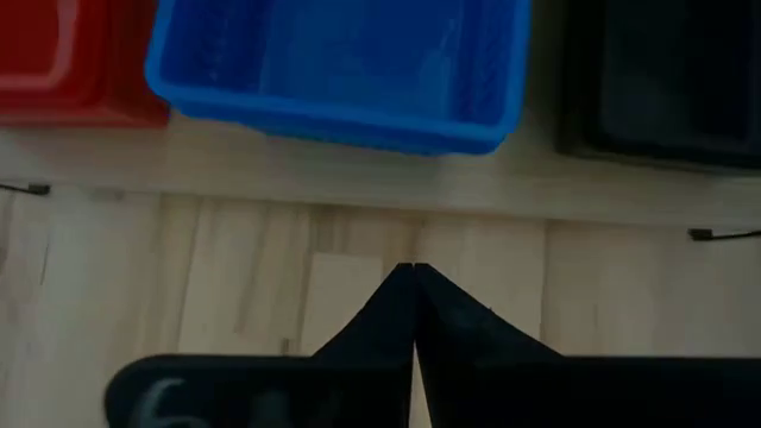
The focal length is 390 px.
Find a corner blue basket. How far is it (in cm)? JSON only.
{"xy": [392, 75], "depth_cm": 18.6}
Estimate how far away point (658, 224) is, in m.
0.18
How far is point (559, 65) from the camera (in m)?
0.19
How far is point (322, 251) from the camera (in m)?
0.22
